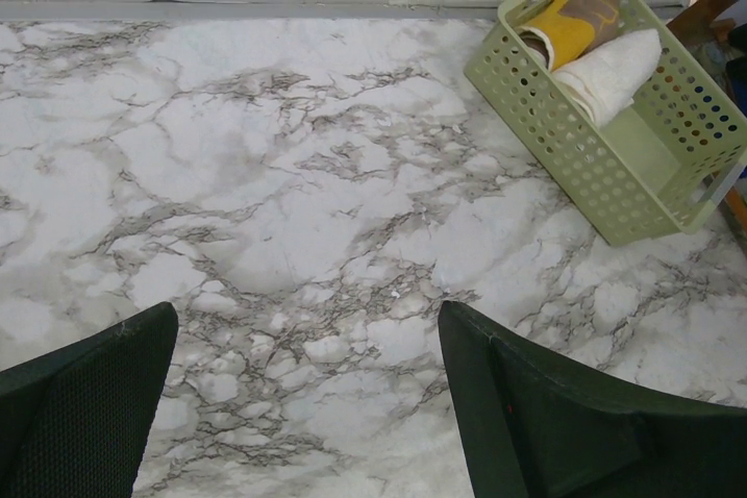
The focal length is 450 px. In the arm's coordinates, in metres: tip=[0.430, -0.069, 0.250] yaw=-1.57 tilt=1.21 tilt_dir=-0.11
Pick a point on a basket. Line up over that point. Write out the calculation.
Basket: pixel (621, 176)
Spot straight below the gripper: (236, 368)
Offset right in the picture ≈ 0.361 m
Offset up in the picture ≈ 0.187 m
Picture right, in the arm's axes = (cos(yaw), sin(yaw)) = (cos(-1.57), sin(-1.57)) = (0.001, -1.000)
Picture up, in the arm's axes = (-sin(yaw), cos(yaw)) = (1.000, 0.001)
Move = offset right × picture right + offset up × picture up = 0.361 × (0.001, -1.000) + 0.187 × (1.000, 0.001) = (0.187, -0.361) m
Target = tip + move = (0.430, -0.069) + (0.187, -0.361) = (0.617, -0.430) m
Distance to move = √(0.187² + (-0.361)²) = 0.407 m
Lined up before the move (within 0.02 m)? 0.407 ≥ 0.02, so no
